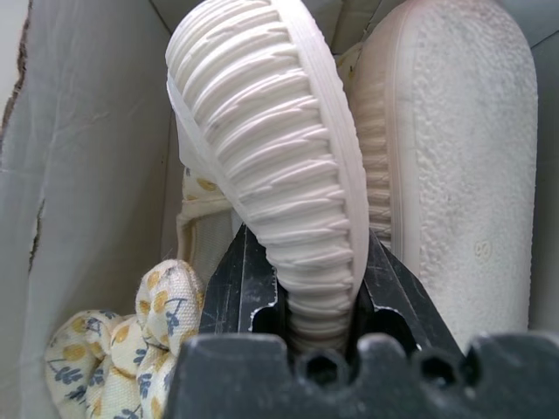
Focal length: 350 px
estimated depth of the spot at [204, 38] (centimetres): 6
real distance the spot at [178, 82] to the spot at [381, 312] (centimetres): 6
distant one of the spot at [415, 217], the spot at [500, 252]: spot at [500, 252]
